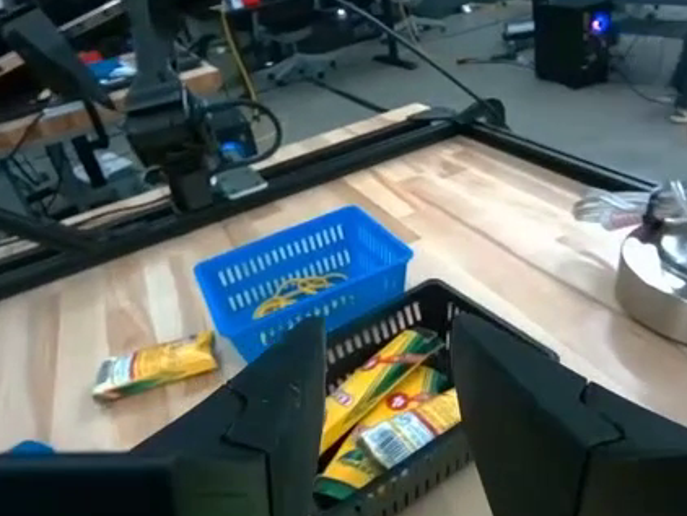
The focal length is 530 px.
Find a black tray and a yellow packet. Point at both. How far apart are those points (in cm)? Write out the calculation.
Black tray: at (428, 305), depth ≈ 36.8 cm
Yellow packet: at (179, 358), depth ≈ 40.5 cm
Gap in the image plane ≈ 18.9 cm
Depth gap = 40.5 − 36.8 = 3.7 cm
Distance = √(gap in the image plane² + depth gap²) = √(18.9² + 3.7²) = 19.3 cm
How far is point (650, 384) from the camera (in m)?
0.325
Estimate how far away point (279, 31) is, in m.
3.823
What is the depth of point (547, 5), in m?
3.202
